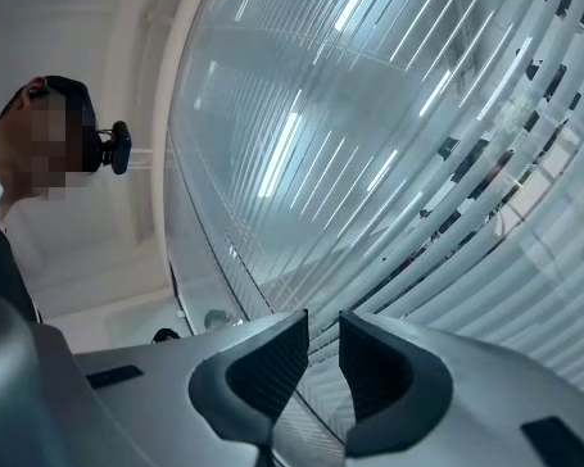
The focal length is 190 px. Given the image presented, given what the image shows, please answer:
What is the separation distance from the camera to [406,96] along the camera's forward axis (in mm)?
130

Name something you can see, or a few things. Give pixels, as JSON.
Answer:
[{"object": "blinds", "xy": [484, 141]}]

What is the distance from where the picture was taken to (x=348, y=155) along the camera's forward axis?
0.191 meters

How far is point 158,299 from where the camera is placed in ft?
6.359

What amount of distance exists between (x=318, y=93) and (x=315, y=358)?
39.5cm

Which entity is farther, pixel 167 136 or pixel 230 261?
pixel 167 136

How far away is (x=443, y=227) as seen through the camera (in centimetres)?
13.7

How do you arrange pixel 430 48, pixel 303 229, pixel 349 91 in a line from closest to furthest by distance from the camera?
pixel 430 48 → pixel 349 91 → pixel 303 229

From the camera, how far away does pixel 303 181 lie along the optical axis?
0.249 metres

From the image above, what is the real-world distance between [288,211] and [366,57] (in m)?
0.218

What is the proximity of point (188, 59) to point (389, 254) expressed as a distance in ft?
3.180

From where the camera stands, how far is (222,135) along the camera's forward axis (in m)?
0.396

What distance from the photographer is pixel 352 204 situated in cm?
20.2

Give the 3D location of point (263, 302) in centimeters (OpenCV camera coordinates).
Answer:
(-5.8, 13.7, 38.5)

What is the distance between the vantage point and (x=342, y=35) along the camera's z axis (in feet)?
0.504

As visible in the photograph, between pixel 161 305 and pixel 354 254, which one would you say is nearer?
pixel 354 254

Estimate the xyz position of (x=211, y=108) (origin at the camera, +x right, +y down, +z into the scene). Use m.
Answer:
(-0.215, -0.310, 0.426)

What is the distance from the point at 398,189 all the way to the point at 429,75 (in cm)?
10.9
